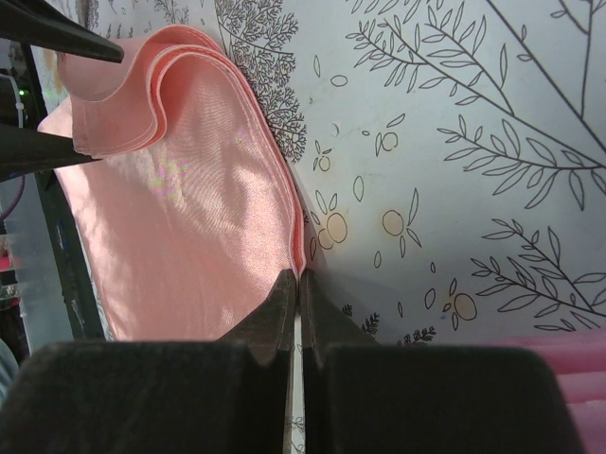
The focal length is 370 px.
How far must you still advance to be level with the cloth at (x=187, y=218), in inches? Round it. Leave out the unit. -> 2
Can you confirm the cloth at (x=187, y=218) lies to the right of the end effector? Answer yes or no. -> no
